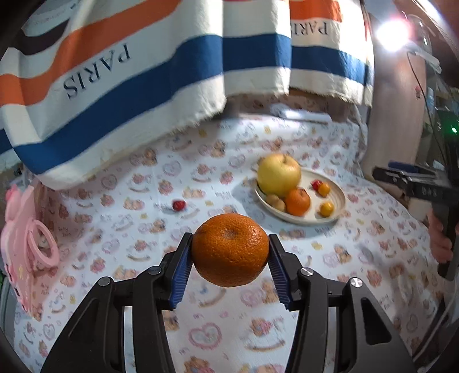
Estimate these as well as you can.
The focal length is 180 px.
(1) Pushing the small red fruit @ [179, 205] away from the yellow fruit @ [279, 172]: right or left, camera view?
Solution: Left.
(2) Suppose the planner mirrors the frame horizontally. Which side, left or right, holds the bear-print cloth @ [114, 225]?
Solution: Right.
